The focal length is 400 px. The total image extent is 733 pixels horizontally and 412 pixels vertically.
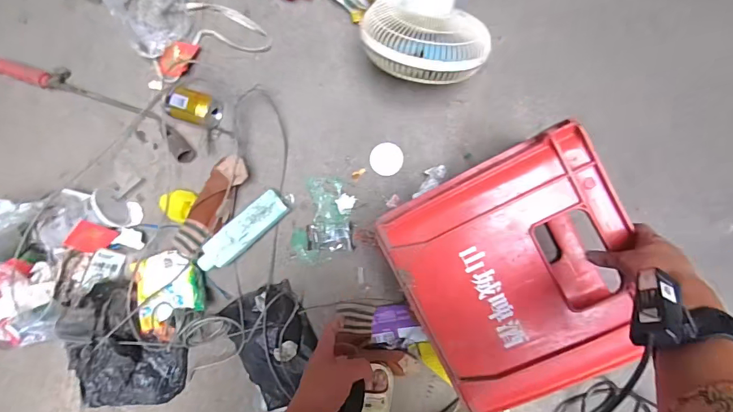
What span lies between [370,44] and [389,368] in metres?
0.598

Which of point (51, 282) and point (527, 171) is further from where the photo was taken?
point (51, 282)

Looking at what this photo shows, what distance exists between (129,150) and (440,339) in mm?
759

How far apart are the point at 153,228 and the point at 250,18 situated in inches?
18.80

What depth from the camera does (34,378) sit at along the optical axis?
2.931 ft

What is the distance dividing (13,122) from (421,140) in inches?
35.57

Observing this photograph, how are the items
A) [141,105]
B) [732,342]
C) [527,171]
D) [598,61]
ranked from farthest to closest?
[141,105], [598,61], [527,171], [732,342]

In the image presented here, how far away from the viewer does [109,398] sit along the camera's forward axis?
79.5 centimetres

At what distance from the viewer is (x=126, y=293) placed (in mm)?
811

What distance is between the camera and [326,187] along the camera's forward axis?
798 millimetres

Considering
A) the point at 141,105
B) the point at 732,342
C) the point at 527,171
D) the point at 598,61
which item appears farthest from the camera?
the point at 141,105

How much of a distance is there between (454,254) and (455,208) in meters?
0.061

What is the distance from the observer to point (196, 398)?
851mm

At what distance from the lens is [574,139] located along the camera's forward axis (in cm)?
49.7

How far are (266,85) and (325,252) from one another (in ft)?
1.182

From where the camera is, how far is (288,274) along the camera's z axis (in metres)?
0.812

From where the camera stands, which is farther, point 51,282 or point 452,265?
point 51,282

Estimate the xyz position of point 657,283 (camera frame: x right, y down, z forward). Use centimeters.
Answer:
(25.0, 6.7, 33.9)

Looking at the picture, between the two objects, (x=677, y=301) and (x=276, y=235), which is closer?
(x=677, y=301)

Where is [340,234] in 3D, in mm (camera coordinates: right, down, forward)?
(-52, 58, 789)

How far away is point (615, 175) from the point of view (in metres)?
0.695

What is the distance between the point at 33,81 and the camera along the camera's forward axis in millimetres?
846

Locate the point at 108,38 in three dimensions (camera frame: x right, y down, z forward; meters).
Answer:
(-0.538, -0.350, 0.848)
